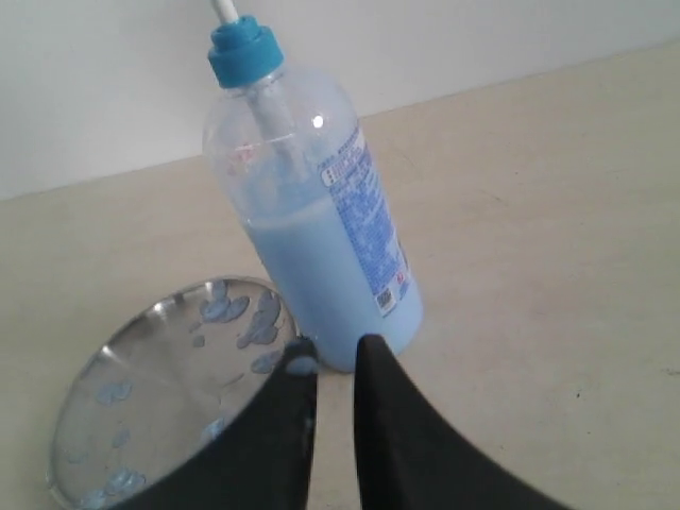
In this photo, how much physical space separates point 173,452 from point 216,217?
298mm

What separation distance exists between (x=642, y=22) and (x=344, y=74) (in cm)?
31.9

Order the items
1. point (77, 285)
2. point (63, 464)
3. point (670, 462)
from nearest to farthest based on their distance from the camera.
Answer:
point (670, 462) < point (63, 464) < point (77, 285)

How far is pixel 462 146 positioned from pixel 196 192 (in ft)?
1.112

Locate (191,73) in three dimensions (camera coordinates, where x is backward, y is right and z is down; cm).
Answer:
(-69.6, -19.4, -21.2)

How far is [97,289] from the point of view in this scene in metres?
0.562

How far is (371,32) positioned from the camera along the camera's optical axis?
607 mm

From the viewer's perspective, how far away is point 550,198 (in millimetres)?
411

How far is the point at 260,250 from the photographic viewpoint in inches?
11.66

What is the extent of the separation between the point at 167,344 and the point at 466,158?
1.039ft

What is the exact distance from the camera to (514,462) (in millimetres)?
265

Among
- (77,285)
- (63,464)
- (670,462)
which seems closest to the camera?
(670,462)

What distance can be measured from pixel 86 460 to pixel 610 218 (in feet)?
1.323

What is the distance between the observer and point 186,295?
1.535ft

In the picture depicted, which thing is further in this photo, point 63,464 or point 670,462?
point 63,464

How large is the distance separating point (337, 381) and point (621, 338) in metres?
0.171

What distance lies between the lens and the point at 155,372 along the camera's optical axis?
1.364 ft

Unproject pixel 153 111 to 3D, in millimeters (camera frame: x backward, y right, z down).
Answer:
(-746, -262, -175)

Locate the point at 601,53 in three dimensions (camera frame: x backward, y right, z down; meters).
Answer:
(-0.553, 0.275, -0.189)

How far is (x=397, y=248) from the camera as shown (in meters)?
0.322

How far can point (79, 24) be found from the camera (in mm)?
684

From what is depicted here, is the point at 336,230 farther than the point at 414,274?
No

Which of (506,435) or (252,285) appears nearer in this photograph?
(506,435)
